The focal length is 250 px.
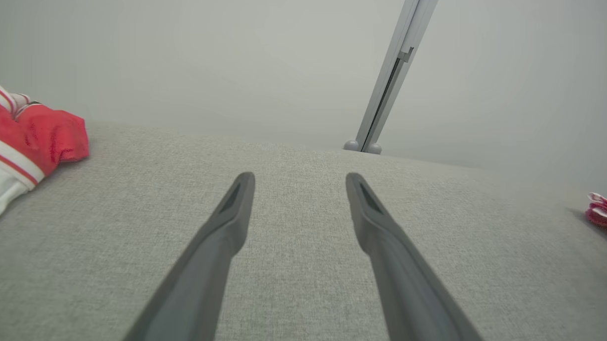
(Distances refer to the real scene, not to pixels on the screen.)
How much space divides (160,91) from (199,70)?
115 mm

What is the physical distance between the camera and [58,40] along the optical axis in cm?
50.0

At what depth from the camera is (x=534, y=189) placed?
37.1 centimetres

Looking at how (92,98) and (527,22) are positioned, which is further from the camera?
(92,98)

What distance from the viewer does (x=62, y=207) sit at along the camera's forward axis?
19.6 centimetres

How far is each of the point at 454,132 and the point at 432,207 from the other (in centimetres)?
50.6

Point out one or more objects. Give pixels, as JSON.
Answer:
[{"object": "folded garment", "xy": [605, 213]}]

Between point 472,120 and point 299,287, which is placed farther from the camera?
point 472,120

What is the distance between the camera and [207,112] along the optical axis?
61.3 cm

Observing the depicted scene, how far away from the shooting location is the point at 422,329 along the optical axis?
0.169 ft

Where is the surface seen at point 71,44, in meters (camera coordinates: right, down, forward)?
(-0.509, -0.276, 0.507)

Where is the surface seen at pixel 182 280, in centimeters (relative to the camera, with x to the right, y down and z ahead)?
(-3.0, 2.7, 6.0)

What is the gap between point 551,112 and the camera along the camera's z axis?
64.1cm

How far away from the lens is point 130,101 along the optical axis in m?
0.589

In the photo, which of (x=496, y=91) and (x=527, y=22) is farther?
(x=496, y=91)

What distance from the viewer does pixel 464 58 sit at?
0.550 m

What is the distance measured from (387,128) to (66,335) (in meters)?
0.675

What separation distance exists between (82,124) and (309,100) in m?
0.445
